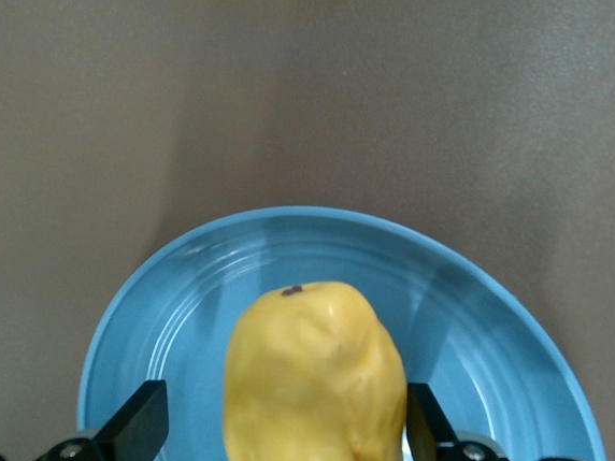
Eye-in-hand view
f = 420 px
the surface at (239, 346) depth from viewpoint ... 5 inches
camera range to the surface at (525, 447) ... 6 inches
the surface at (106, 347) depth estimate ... 7 inches
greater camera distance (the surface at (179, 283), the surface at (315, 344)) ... the surface at (179, 283)
